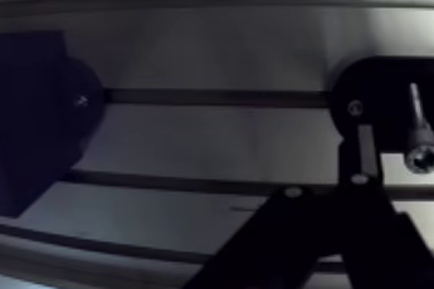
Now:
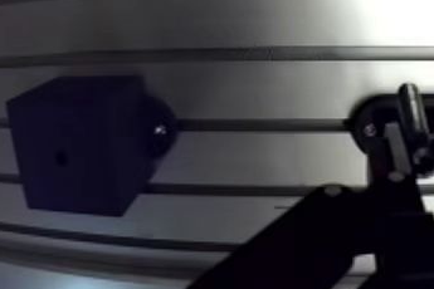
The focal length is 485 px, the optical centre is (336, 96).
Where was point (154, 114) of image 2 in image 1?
[73, 82]
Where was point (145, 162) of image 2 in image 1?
[69, 143]
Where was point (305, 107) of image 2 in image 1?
[270, 73]
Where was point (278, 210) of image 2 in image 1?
[238, 213]
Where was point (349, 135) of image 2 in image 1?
[326, 112]
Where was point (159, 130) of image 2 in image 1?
[81, 101]
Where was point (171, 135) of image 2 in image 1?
[98, 108]
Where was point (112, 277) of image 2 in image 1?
[45, 281]
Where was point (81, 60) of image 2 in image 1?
out of view
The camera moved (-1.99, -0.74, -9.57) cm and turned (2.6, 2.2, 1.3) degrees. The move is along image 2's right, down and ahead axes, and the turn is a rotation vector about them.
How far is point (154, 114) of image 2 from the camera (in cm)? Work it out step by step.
Match in image 1: (73, 82)
Lens distortion: too large to triangulate
Depth ≈ 31.7 cm
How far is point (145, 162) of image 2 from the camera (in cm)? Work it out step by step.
Match in image 1: (69, 143)
Lens distortion: too large to triangulate
Depth ≈ 31.4 cm
